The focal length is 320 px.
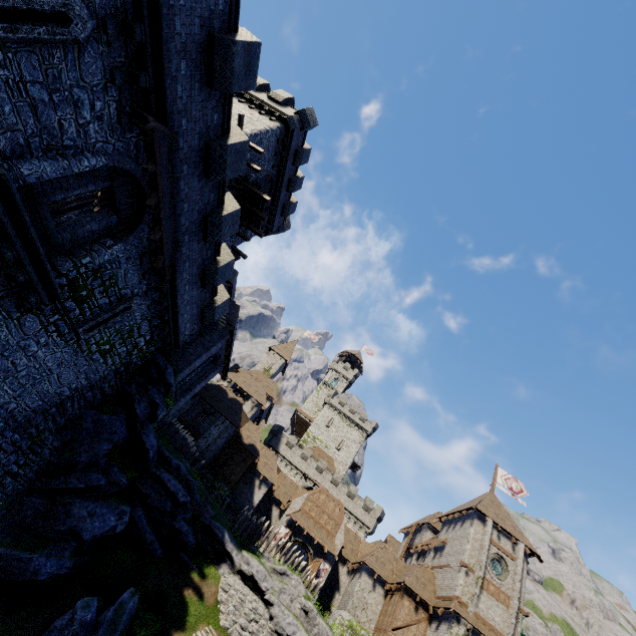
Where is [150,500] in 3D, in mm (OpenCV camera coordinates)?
(-9748, 10605, 18666)

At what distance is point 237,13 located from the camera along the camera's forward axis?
9.52m

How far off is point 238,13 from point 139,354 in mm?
14515

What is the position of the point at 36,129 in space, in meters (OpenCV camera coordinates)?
(-6.63, -4.43, 7.52)

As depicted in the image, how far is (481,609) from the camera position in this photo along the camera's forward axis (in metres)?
27.1

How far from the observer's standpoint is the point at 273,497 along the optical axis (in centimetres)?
3605

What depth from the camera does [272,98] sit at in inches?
994

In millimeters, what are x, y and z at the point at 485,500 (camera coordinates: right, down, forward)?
(17920, 19562, 34575)

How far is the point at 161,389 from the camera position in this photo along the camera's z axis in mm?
18106

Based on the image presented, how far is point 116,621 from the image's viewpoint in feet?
43.8

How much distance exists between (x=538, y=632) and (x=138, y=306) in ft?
324

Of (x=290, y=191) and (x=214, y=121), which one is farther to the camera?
(x=290, y=191)

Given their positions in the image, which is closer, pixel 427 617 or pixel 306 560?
pixel 427 617

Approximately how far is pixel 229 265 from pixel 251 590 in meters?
22.3

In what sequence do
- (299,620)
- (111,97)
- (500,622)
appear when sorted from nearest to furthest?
(111,97) < (299,620) < (500,622)

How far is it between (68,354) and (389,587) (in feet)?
114

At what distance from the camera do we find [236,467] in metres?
31.3

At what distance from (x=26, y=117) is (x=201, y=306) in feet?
36.8

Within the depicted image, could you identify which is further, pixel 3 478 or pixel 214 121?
pixel 3 478

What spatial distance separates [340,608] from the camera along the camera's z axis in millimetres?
30623

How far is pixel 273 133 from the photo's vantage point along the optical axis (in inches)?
936

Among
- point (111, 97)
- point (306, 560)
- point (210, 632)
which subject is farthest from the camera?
point (306, 560)

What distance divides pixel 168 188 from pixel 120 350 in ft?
27.3
